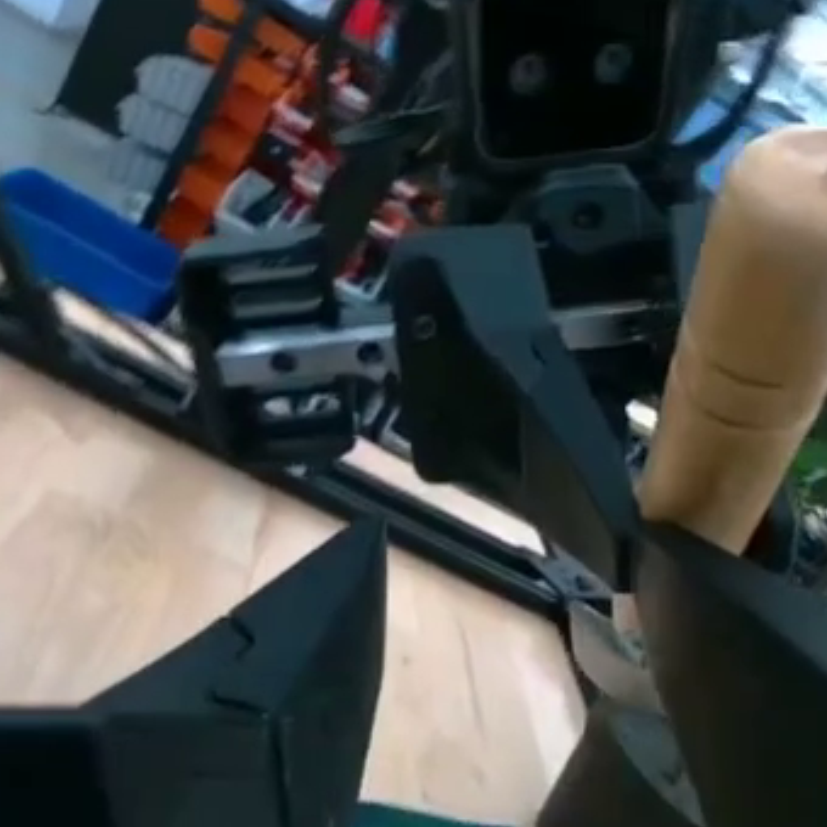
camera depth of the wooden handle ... 7.7 centimeters
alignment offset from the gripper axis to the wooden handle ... Right 2.7 centimeters; up 4.7 centimeters
